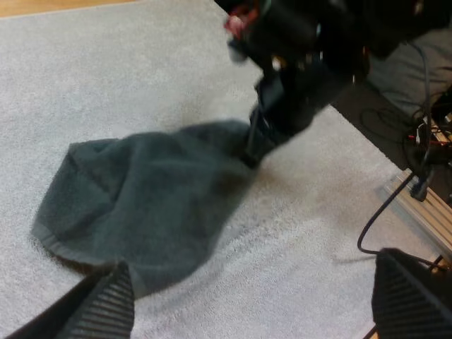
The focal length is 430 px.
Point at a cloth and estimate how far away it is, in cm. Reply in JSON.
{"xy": [146, 200], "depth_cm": 49.4}
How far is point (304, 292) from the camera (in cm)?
49.8
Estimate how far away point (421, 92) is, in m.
1.234
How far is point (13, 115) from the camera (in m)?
0.529
